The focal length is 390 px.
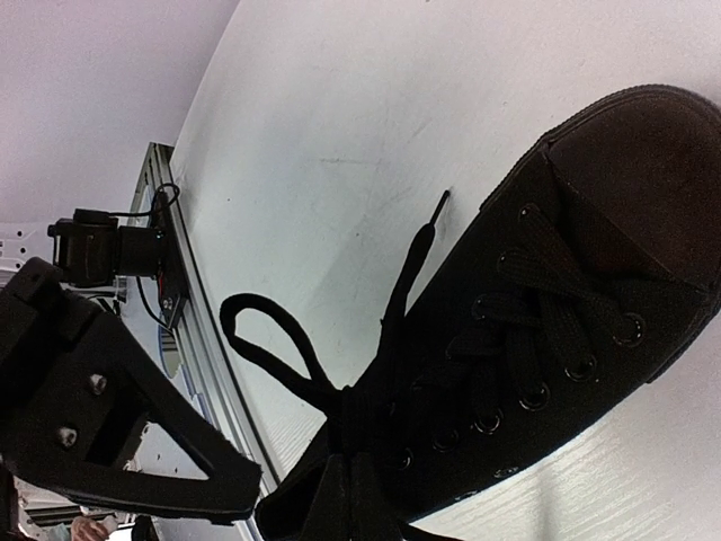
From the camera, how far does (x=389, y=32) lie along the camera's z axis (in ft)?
0.704

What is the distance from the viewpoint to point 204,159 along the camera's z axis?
1.384 feet

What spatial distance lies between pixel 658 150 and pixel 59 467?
0.642ft

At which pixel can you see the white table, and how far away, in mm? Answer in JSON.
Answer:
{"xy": [337, 135], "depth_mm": 245}

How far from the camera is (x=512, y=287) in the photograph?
114 mm

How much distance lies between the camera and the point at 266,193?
0.307 meters

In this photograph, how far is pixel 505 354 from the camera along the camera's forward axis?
0.355 ft

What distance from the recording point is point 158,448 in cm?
50.2

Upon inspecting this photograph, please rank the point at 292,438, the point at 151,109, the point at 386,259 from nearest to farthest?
the point at 386,259 < the point at 292,438 < the point at 151,109

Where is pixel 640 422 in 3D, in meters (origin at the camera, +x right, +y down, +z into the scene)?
(0.108, 0.056, 0.110)

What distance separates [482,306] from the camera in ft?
0.398

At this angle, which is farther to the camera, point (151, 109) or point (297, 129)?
point (151, 109)

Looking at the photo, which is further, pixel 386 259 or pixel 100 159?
pixel 100 159

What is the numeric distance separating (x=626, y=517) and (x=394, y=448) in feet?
0.339

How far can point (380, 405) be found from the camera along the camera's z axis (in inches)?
5.10

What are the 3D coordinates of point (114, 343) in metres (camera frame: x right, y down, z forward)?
(-0.081, 0.025, 0.114)

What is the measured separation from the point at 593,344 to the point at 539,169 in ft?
0.188

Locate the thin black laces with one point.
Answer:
[388,338]

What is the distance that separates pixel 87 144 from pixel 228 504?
580 millimetres
